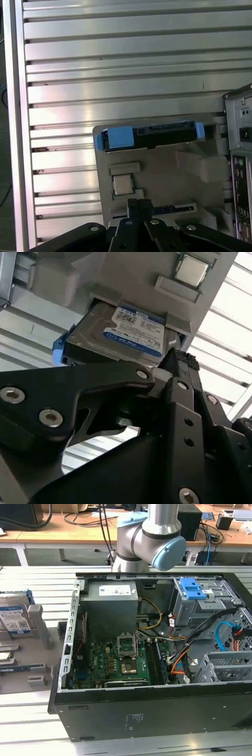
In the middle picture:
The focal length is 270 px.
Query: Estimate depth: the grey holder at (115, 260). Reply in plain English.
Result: 32.1 centimetres, roughly.
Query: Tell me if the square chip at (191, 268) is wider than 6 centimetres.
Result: No.
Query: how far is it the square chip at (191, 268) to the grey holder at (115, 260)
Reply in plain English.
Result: 9.0 centimetres
